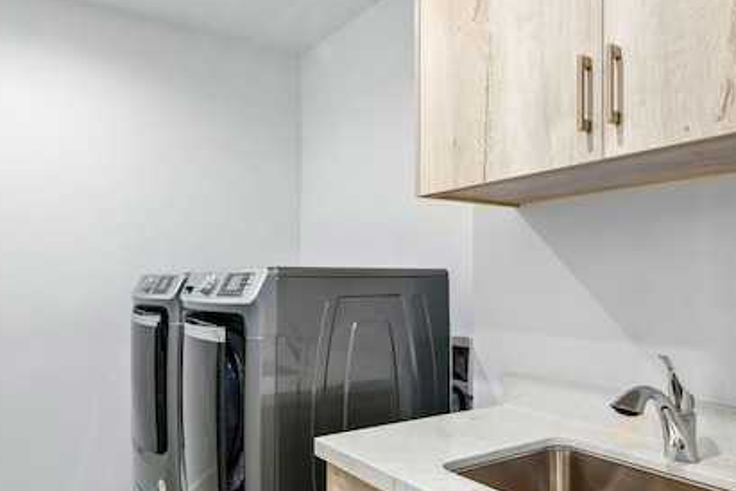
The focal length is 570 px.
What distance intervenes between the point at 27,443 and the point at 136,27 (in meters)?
2.01

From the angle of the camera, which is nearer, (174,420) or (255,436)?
(255,436)

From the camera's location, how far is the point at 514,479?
1.31 meters

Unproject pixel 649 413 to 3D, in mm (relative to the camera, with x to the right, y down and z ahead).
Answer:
(695, 415, 1375)

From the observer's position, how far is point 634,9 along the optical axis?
1.06m

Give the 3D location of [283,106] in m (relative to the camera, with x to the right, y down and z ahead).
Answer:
(-0.47, -0.78, 3.30)

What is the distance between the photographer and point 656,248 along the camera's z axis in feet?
4.66

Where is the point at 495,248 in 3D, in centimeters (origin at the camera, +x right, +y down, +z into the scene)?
(42, 1, 188)

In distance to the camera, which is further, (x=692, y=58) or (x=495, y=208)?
(x=495, y=208)

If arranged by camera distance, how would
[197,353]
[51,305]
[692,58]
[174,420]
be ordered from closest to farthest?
[692,58] < [197,353] < [174,420] < [51,305]

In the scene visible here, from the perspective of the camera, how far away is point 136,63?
2880 mm

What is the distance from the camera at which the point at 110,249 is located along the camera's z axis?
2745mm

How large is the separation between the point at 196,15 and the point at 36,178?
1.08 m

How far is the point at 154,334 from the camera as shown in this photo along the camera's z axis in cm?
219

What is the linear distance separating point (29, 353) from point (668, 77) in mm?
2645

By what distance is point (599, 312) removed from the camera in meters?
1.54

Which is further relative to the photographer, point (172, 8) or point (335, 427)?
point (172, 8)

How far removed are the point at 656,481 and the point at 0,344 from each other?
2.56m

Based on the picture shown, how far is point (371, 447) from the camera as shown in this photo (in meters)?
1.28

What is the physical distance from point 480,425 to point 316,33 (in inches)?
90.3

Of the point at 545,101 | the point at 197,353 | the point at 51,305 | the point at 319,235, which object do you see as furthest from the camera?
the point at 319,235

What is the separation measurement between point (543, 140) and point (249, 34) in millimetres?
2300

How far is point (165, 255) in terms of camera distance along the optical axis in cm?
290
